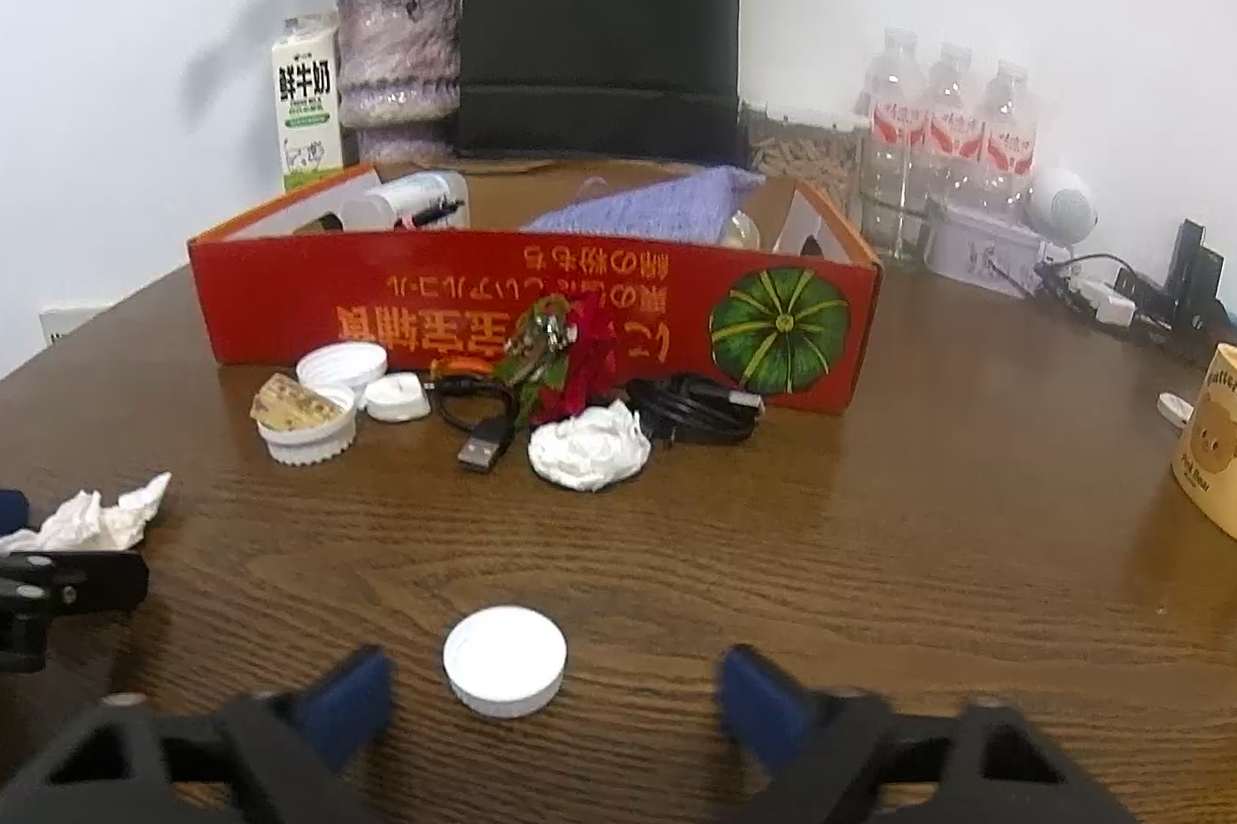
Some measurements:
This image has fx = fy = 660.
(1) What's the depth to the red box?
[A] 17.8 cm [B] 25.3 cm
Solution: [B]
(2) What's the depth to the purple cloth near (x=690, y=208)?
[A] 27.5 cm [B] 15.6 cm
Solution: [A]
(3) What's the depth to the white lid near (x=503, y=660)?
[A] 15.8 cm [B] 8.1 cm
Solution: [A]
